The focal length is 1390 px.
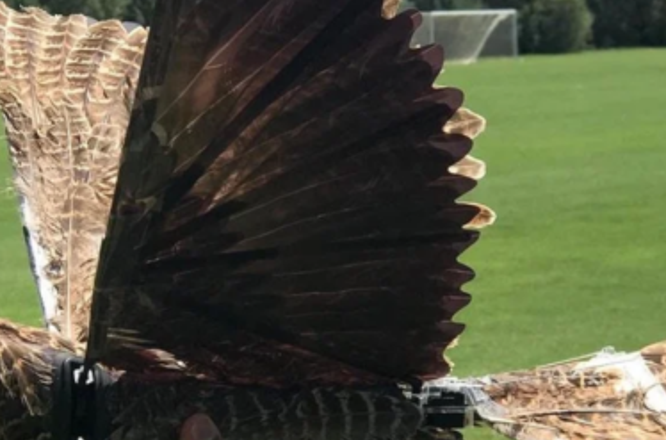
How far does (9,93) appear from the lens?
1936mm

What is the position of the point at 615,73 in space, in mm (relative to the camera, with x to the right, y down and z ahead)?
(6279, -3242, 31313)

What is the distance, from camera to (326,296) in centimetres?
147

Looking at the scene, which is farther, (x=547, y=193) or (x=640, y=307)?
(x=547, y=193)

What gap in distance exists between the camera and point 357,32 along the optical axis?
138cm

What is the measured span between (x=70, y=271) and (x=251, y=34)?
53 centimetres

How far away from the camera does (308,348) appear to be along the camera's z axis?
148 cm

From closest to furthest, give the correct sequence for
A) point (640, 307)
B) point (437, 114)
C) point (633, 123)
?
point (437, 114), point (640, 307), point (633, 123)

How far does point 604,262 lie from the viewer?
365 inches

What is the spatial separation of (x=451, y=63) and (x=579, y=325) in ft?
105

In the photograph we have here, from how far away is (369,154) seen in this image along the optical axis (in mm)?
1431

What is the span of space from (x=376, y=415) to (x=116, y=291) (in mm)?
313

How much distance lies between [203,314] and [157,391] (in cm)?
11

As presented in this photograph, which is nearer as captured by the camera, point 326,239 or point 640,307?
point 326,239

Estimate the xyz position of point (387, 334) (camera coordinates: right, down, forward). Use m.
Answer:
(0.06, 0.12, 1.50)

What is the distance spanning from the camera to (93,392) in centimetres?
145

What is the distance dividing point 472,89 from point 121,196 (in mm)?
25711

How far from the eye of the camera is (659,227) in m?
10.6

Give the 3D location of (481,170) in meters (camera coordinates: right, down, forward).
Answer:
(0.16, -0.05, 1.54)

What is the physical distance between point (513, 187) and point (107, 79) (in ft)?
36.5

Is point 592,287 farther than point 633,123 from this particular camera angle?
No

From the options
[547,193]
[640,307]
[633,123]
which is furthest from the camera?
[633,123]

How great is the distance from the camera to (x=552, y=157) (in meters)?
15.2
